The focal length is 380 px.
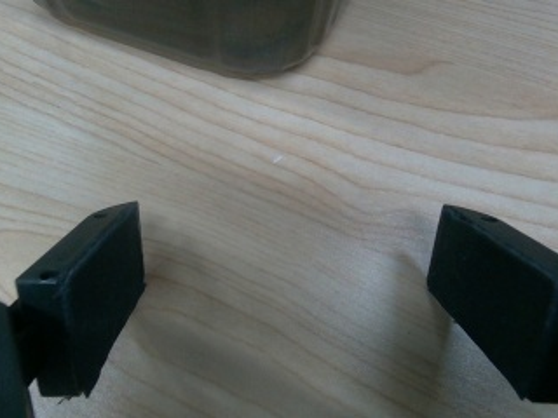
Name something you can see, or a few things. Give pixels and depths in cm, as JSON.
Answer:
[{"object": "grey lidded box", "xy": [203, 30], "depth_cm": 13.0}]

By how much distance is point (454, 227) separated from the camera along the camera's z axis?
0.085 metres

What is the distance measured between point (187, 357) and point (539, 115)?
0.138 meters

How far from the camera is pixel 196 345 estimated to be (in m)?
0.093

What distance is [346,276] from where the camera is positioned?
10.4 centimetres

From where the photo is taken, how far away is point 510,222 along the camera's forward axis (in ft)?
0.378

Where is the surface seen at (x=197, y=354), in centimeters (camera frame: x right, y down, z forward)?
(-2.0, 3.6, 9.2)

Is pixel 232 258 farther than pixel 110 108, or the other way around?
pixel 110 108

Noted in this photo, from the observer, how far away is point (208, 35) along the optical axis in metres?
0.131

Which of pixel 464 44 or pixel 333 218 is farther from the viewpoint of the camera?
pixel 464 44

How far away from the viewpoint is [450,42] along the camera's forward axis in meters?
0.152

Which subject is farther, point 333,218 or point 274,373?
point 333,218

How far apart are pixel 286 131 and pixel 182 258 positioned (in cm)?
5.4

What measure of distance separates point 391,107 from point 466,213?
6.0 centimetres

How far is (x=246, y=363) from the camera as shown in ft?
0.301

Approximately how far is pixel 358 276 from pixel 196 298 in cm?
4.4

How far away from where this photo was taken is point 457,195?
0.389 feet

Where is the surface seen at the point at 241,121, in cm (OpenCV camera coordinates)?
(-1.3, -3.0, 12.8)
